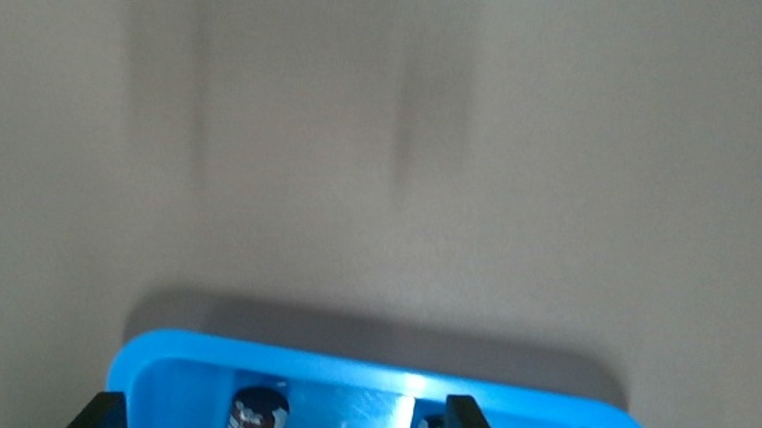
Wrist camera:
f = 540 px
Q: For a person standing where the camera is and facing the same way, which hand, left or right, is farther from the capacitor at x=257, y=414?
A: right
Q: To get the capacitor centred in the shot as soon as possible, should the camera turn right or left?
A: left
